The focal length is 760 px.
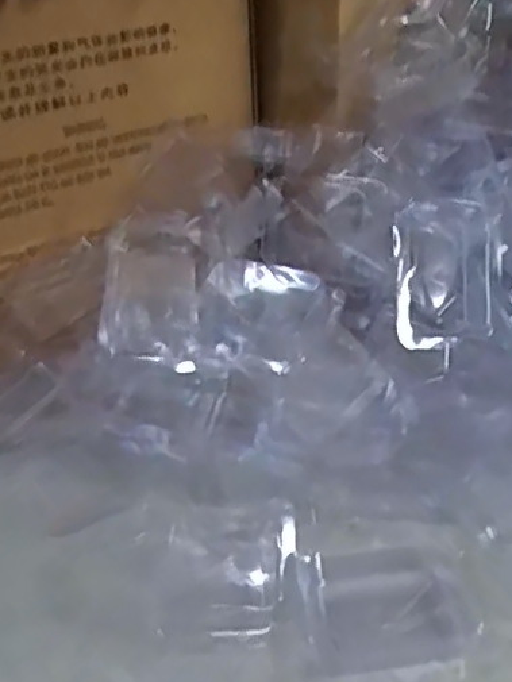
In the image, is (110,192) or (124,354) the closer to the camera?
(124,354)

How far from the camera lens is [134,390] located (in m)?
0.497

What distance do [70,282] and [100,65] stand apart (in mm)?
163

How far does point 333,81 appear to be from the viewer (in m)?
0.538

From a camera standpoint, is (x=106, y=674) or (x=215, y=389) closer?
(x=106, y=674)

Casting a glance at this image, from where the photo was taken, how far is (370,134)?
0.522 m

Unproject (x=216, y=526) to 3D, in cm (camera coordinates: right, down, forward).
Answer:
(-2.2, 10.7, 44.2)

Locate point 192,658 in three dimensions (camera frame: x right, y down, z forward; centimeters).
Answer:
(-3.1, 15.8, 38.3)

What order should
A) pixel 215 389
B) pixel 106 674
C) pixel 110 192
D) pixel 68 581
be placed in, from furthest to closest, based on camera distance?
pixel 110 192
pixel 215 389
pixel 68 581
pixel 106 674

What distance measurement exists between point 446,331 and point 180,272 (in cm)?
17.9

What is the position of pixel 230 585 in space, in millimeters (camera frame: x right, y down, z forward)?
(-13, 131, 413)

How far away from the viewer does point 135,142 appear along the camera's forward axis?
1.833 ft

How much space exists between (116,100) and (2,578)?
0.321 metres

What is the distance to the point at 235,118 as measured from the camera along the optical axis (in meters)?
0.591

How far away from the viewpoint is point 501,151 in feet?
1.699

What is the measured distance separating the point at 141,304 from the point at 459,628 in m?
0.270

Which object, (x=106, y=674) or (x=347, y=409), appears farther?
(x=347, y=409)

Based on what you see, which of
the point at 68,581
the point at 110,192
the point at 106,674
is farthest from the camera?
the point at 110,192

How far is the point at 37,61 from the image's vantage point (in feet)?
1.604

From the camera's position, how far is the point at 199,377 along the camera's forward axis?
49.4 centimetres

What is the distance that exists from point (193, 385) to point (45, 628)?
0.166m

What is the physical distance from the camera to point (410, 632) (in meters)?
0.392

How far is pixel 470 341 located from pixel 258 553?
0.639ft
